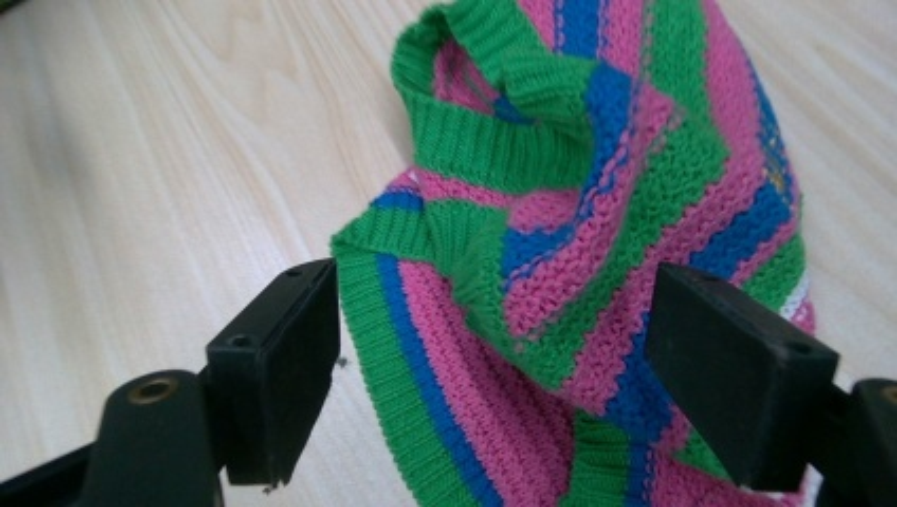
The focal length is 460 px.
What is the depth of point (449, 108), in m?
0.144
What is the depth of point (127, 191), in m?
0.197
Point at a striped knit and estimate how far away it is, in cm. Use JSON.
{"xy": [591, 191], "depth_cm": 9.8}
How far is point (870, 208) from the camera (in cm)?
14.3
